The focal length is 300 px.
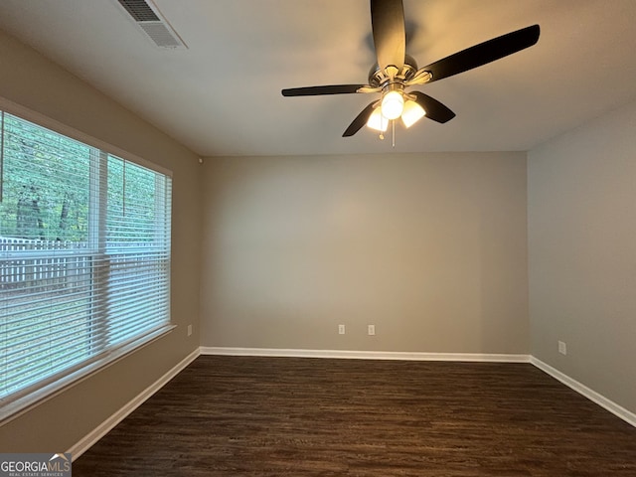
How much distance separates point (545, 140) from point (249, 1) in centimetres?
331

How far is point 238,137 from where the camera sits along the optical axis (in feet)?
10.4

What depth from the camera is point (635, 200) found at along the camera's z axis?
2.33 meters

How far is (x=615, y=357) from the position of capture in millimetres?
2494

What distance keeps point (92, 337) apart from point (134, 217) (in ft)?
3.39

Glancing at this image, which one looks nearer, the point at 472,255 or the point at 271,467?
the point at 271,467

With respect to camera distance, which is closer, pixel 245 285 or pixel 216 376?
pixel 216 376

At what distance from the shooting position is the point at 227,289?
3.88 m

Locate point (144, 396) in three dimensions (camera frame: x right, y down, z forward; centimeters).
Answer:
(-155, 140, 269)

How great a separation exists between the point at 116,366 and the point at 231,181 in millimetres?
2362

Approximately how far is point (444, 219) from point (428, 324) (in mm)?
1301

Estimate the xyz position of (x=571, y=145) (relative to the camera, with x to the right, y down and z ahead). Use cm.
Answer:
(247, -90, 293)

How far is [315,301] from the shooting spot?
3805 millimetres

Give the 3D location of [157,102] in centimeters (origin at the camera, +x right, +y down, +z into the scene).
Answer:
(-127, -107, 239)

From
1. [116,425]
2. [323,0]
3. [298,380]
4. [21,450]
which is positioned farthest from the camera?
[298,380]

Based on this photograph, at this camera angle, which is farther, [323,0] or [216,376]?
[216,376]

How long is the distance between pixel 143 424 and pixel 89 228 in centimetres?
155

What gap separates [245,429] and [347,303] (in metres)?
1.86

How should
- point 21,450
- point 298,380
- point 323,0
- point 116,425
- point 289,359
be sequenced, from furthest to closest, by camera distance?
point 289,359 > point 298,380 > point 116,425 > point 21,450 > point 323,0

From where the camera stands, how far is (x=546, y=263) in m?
3.32

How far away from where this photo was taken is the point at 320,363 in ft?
11.7

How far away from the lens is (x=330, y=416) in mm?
2449

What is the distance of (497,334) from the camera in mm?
3621
